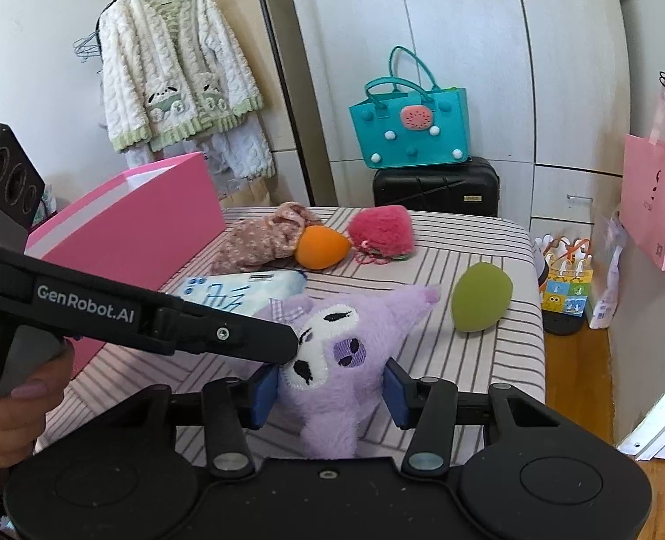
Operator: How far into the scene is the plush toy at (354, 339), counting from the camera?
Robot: 14.3 centimeters
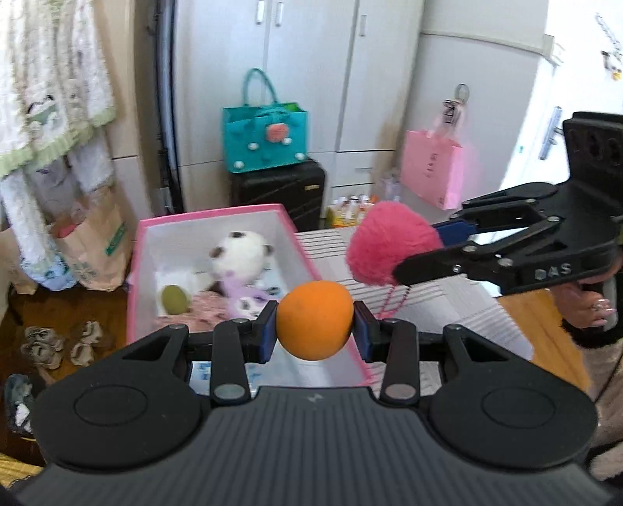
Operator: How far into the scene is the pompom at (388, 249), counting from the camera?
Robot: 17.8 centimeters
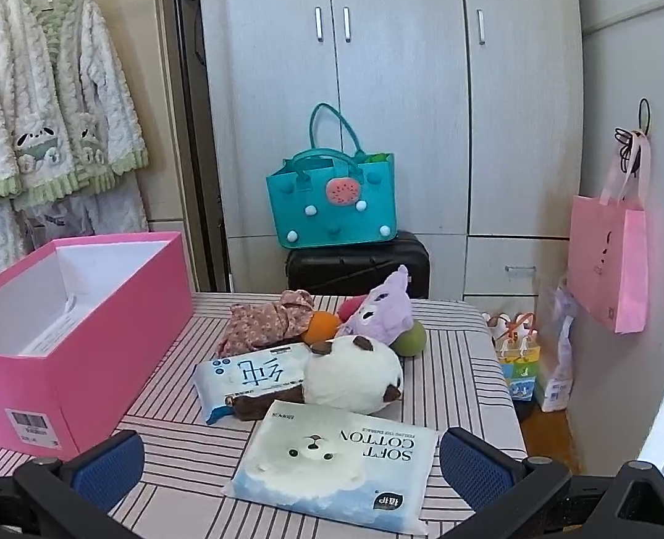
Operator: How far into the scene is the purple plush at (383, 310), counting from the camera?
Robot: 41.5 centimeters
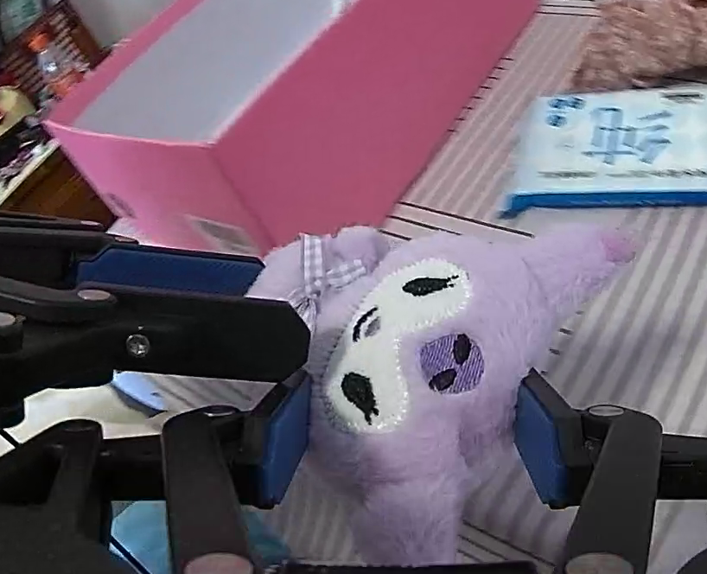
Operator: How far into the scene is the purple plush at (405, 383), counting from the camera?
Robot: 13.8 centimeters
